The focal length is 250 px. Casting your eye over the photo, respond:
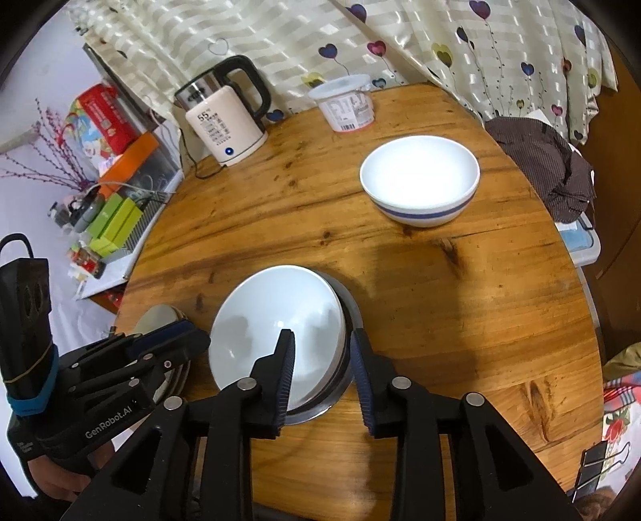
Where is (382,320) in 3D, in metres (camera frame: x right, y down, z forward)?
(0.053, 0.040, 0.200)

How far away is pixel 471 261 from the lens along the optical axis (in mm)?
191

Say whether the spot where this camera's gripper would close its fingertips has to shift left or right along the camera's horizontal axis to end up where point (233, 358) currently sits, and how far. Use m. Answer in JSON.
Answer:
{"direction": "left", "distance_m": 0.065}

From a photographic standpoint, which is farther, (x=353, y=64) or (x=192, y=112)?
(x=353, y=64)

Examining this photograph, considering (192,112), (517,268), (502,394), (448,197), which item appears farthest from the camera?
(192,112)

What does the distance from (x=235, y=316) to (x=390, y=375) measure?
13.8 centimetres

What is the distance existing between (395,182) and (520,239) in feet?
0.462

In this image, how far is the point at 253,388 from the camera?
7.2 centimetres

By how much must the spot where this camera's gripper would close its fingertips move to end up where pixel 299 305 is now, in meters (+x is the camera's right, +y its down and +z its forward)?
(-0.015, -0.013, 0.042)

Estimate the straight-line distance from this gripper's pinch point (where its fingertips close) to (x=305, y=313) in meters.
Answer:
0.042

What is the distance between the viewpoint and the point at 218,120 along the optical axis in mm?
428

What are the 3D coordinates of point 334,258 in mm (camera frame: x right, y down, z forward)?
(15, -14, 255)

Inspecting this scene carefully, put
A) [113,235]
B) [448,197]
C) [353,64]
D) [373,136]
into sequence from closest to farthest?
[448,197]
[373,136]
[353,64]
[113,235]

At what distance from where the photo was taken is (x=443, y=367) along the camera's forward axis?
159 mm

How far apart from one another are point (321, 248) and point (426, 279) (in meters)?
0.118

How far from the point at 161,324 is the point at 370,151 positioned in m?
0.387

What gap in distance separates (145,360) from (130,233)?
678 millimetres

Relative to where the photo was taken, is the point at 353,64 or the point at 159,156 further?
the point at 159,156

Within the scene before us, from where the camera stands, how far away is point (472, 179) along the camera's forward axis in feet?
0.558

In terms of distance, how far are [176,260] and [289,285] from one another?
0.325m

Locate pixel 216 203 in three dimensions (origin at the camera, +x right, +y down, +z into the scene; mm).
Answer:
(-203, -134, 440)

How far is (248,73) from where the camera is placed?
387 mm

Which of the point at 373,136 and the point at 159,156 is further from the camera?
the point at 159,156

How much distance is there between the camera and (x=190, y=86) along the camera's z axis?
36.0 cm

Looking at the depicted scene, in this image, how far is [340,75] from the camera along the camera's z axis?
49.9cm

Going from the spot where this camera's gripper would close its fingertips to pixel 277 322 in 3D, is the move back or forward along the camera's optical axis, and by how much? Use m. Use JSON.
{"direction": "forward", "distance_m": 0.050}

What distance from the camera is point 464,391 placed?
142 millimetres
